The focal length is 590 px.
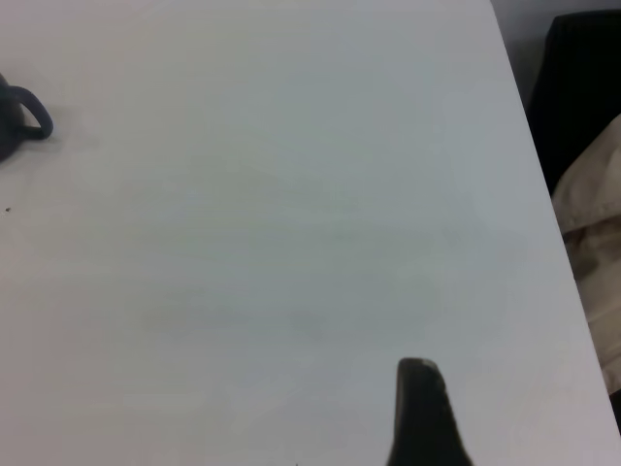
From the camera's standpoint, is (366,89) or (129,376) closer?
(129,376)

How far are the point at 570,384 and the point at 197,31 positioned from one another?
50.7 centimetres

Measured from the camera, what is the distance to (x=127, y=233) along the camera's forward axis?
52.6 centimetres

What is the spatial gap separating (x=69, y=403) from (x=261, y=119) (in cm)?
31.5

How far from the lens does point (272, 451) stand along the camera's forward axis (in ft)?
1.45

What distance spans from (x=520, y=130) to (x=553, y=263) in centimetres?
15.2

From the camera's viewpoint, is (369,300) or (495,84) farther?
(495,84)

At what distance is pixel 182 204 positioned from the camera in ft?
1.78

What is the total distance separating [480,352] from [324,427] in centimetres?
14.3

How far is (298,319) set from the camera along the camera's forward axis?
494mm

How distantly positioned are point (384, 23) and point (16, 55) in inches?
15.63

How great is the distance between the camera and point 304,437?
44.8 cm

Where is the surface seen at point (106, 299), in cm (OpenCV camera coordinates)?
(-16.6, 5.1, 49.5)

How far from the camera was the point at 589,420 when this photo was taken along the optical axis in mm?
463

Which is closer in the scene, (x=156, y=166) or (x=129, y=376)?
(x=129, y=376)

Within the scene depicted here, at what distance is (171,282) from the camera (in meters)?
0.51

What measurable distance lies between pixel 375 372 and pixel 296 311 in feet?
0.27

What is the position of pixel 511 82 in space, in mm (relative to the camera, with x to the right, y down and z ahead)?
(221, -167, 637)

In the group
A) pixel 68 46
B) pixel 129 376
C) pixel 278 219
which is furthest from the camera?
pixel 68 46

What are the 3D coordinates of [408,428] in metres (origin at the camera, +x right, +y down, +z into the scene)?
(0.017, 0.031, 0.097)

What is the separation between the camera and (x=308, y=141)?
0.59 meters

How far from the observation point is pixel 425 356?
0.48 metres

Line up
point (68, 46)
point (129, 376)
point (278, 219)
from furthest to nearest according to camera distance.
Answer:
point (68, 46) > point (278, 219) > point (129, 376)
